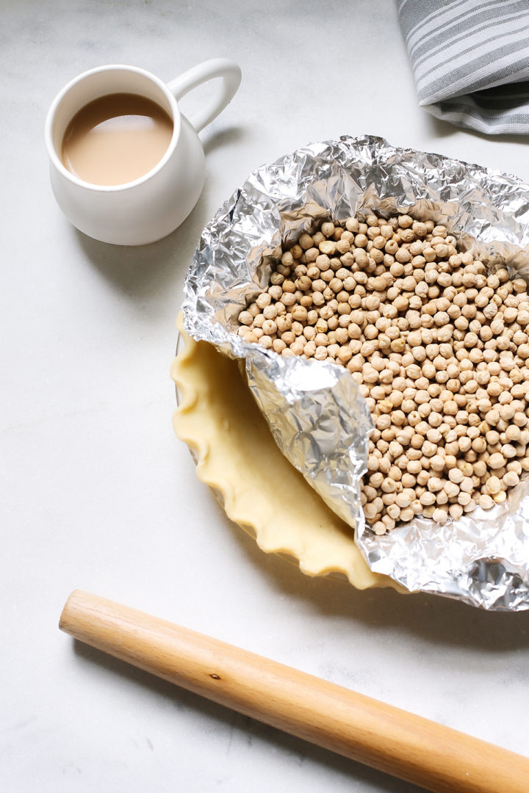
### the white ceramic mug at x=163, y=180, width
around 3.9 in

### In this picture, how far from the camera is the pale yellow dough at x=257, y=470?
around 24.1 in

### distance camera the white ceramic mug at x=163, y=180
around 23.5 in

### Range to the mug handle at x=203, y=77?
around 24.2 in

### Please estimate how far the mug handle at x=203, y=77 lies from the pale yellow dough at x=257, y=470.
around 9.1 in

